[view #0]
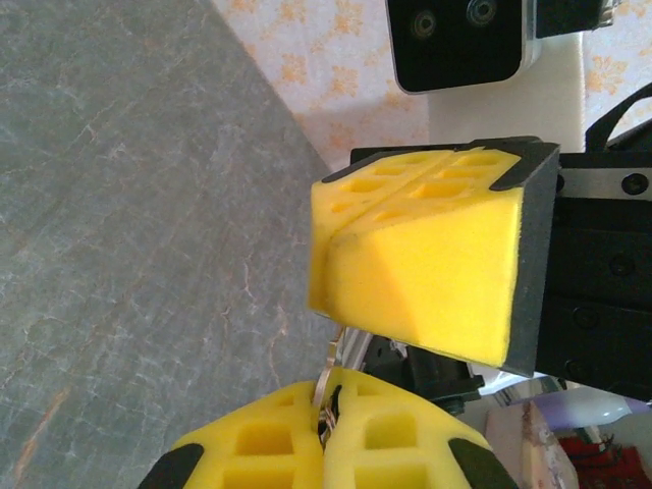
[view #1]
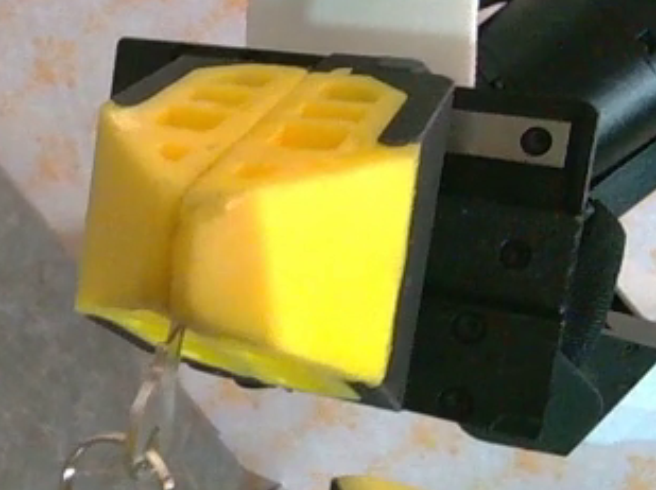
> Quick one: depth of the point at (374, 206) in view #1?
Close to 0.109m.
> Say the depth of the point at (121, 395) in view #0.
That's 0.302m.
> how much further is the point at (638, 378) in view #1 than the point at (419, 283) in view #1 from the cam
Approximately 0.150m.
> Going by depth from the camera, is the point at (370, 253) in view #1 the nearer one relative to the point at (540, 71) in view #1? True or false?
true
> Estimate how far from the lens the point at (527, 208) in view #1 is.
That's 0.169m.
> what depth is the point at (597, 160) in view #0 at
Roughly 0.113m.
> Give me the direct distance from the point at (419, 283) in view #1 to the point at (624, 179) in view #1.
Approximately 0.135m.
